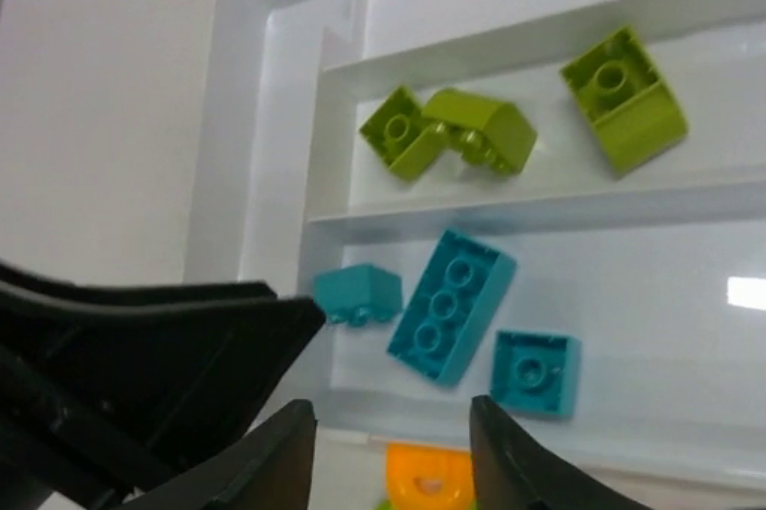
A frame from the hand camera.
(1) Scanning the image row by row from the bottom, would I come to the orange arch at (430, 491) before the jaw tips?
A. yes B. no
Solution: A. yes
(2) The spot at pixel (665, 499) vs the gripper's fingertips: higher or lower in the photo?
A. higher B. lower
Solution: B. lower
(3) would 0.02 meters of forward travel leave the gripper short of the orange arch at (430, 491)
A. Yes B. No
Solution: A. Yes
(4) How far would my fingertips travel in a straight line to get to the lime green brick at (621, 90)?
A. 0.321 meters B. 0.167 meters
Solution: B. 0.167 meters
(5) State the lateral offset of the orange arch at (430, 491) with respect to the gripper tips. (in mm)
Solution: Right 14 millimeters
